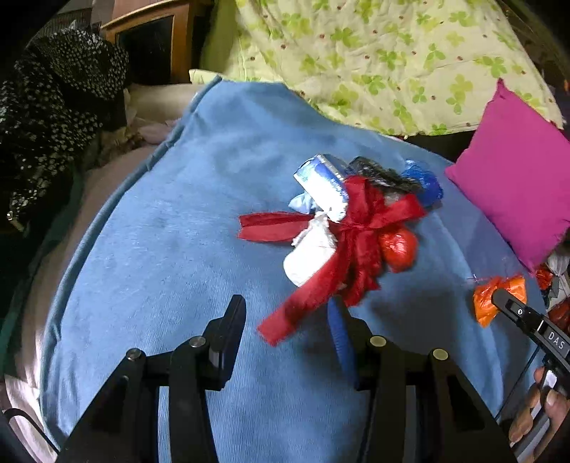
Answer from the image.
- What's the end-to-end length of the white tissue at column 315, row 243 in centimetres? Digits only.
= 5.4
- Can you tell how far the red ribbon at column 355, row 264 is from the camera in centimetres? Digits only.
= 19.3
- How far is the white tissue at column 315, row 243 from where the picture was taken in centimetres? Digits only.
= 18.1
- What's the z-distance of the light blue blanket at column 161, row 261 from the camera in centimetres? Digits only.
= 19.5
